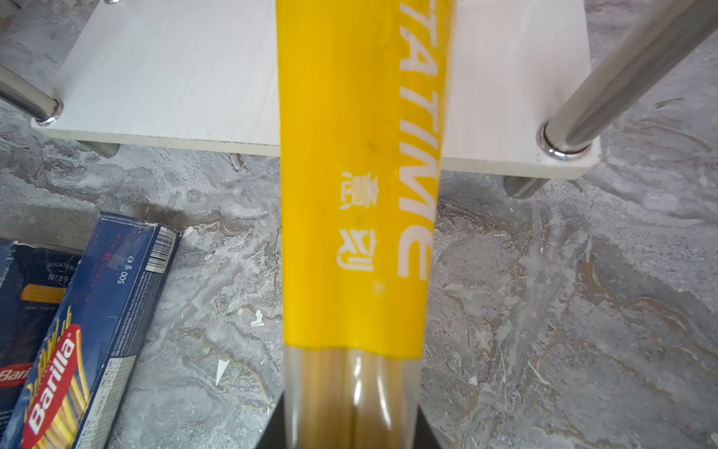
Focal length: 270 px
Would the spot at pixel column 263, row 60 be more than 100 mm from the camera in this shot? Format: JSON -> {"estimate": true}
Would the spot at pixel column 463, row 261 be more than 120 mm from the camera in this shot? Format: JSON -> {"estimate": true}
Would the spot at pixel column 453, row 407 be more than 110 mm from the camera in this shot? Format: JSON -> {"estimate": true}
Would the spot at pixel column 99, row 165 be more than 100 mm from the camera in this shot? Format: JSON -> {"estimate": true}
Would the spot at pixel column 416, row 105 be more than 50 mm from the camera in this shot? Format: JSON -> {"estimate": true}
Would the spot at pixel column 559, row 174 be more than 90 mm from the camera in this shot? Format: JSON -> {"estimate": true}
